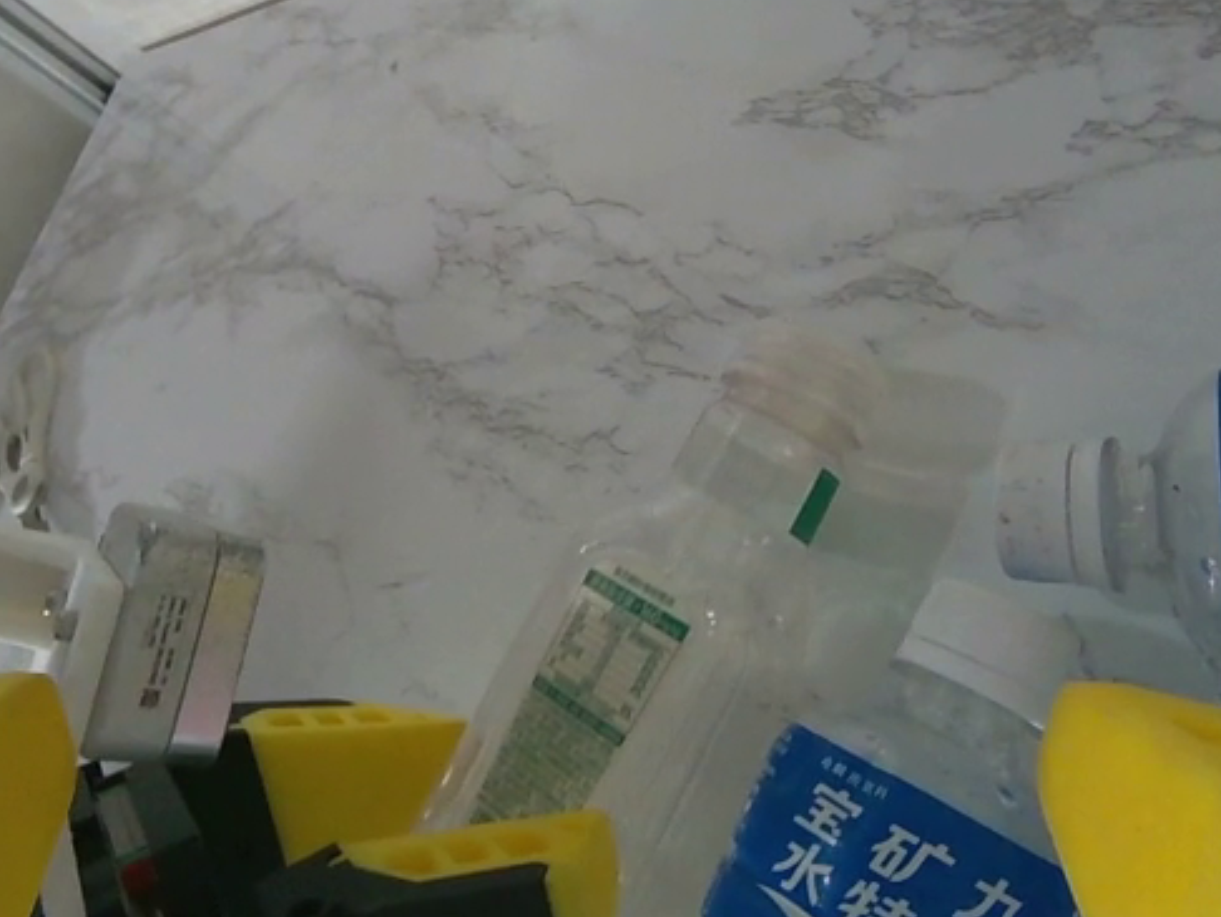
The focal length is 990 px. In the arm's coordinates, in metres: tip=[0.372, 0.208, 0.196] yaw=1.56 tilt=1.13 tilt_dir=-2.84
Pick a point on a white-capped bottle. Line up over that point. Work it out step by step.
White-capped bottle: at (893, 830)
Spot straight below the gripper: (920, 870)
Offset right in the picture ≈ -0.003 m
Offset up in the picture ≈ 0.007 m
Picture right, in the arm's axes = (cos(yaw), sin(yaw)) = (cos(1.56), sin(1.56)) = (0.011, 1.000)
Picture up, in the arm's axes = (-sin(yaw), cos(yaw)) = (-1.000, 0.011)
Move = offset right * picture right + offset up * picture up = -0.003 * (0.011, 1.000) + 0.007 * (-1.000, 0.011) = (-0.007, -0.003) m
Goal = tip + move = (0.372, 0.208) + (-0.007, -0.003) = (0.365, 0.205) m
Distance to move = sqrt((-0.007)^2 + (-0.003)^2) = 0.008 m
Lined up before the move (within 0.02 m)? 0.008 < 0.02, so yes
